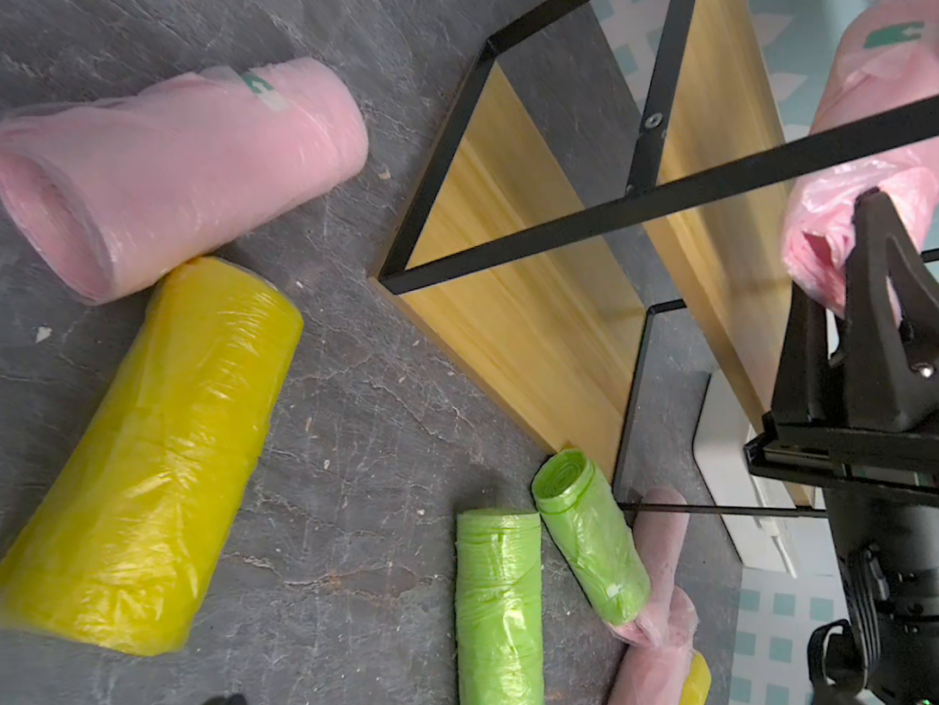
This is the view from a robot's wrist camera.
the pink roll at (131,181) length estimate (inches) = 5
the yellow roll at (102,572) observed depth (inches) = 7
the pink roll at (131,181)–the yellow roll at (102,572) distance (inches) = 5
